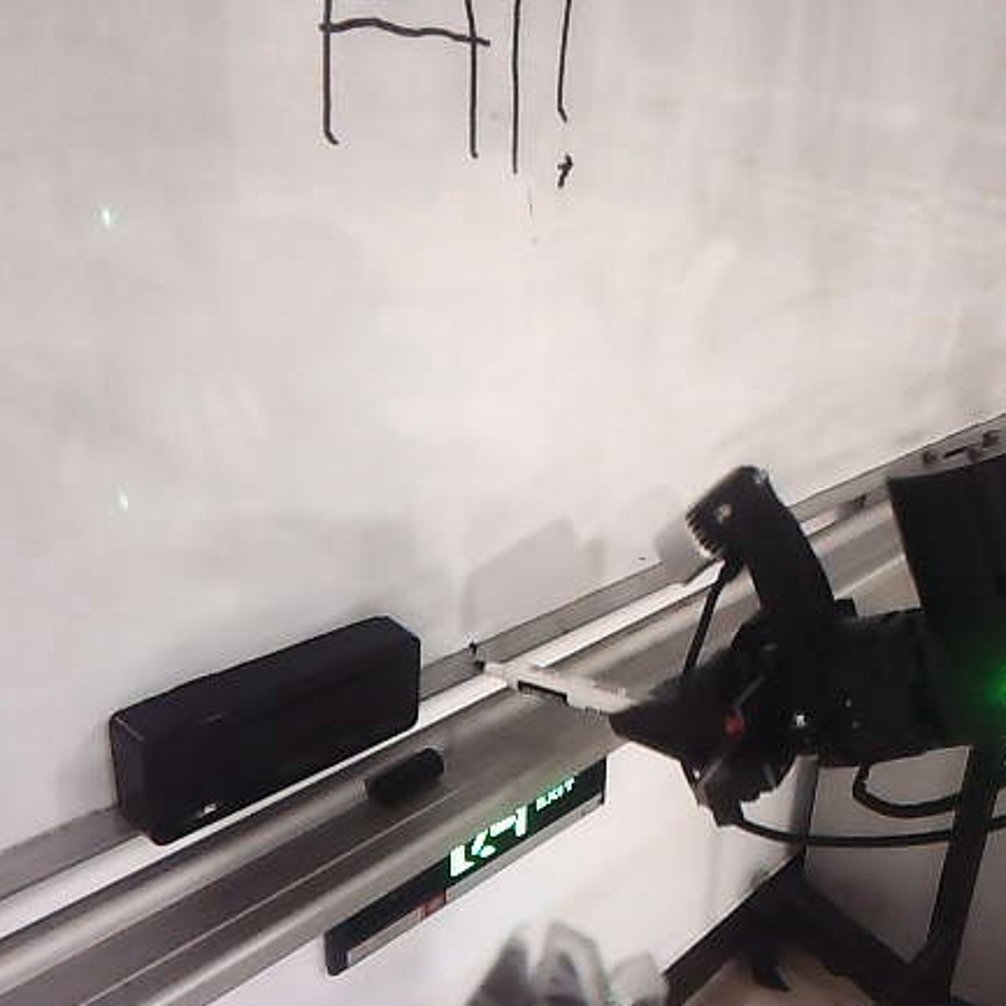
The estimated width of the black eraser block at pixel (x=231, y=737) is fifty-three millimetres.
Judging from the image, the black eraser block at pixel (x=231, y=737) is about one hundred twenty-nine millimetres long.
